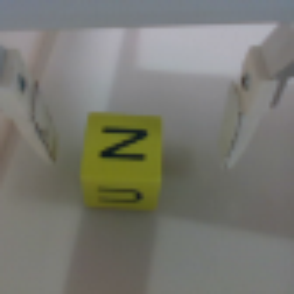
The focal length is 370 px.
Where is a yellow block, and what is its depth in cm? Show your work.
Pixel: (124, 159)
Endpoints: (82, 161), (159, 161)
Apparent span = 159 - 82 = 77 px
Physical span ≈ 3.3 cm
Distance from the camera = focal length * physical span / apparent span = 370 * 3.3 / 77 = 15.9 cm
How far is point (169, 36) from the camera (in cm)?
24.1
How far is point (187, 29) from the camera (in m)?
0.244
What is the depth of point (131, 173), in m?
0.155
